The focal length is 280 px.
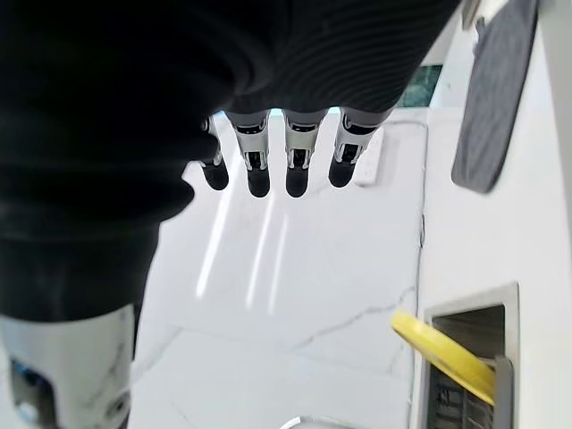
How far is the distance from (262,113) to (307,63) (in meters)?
0.039

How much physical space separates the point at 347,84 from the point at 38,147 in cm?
7.3

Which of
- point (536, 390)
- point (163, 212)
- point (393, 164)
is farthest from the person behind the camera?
point (393, 164)

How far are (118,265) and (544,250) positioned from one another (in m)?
0.411

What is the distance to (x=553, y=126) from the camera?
323 mm

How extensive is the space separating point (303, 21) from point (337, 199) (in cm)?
88.2

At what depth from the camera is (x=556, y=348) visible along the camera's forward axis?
0.259 meters

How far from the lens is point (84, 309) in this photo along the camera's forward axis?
61mm

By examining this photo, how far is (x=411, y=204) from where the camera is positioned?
84.7cm

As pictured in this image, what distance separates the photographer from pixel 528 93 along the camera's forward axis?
1.270ft

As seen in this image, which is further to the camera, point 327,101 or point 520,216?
point 520,216

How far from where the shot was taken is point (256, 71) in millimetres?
70

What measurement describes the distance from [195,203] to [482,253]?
892 mm

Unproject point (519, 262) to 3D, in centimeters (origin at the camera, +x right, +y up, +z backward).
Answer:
(31.1, -4.1, -35.2)

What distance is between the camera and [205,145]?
0.069m

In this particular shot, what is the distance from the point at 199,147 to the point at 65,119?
0.026 m

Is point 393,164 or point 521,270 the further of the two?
point 393,164

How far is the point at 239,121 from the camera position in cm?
11.7

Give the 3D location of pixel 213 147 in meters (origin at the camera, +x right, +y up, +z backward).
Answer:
(-0.015, 0.021, -0.073)

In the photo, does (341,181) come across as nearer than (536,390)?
Yes

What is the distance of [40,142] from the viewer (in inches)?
2.01

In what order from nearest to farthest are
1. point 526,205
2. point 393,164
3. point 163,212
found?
point 163,212 < point 526,205 < point 393,164

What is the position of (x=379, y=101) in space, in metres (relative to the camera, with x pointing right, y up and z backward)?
(0.033, 0.039, -0.086)
